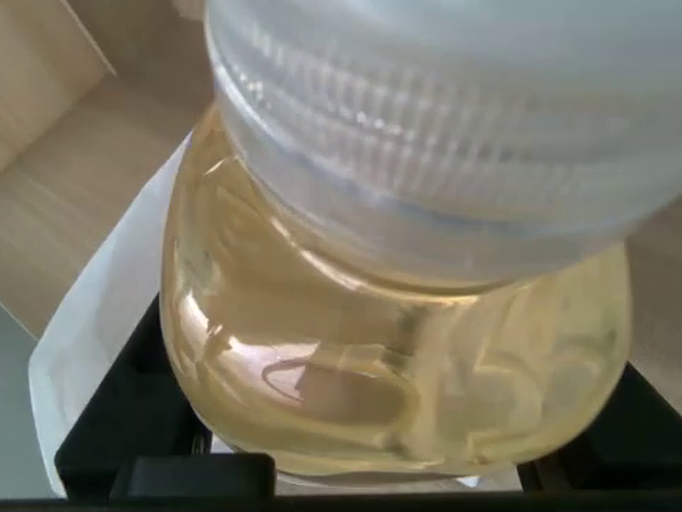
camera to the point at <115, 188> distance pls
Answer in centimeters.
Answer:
55.5 centimeters
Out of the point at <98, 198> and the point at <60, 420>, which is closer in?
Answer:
the point at <60, 420>
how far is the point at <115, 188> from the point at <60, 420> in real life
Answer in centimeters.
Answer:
34.0 centimeters
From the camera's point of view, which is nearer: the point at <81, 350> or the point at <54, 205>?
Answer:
the point at <81, 350>
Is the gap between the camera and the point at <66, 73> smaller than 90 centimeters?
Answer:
yep
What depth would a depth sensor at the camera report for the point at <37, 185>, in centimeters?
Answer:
58.8 centimeters
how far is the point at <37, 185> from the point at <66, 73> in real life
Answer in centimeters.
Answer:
15.8 centimeters
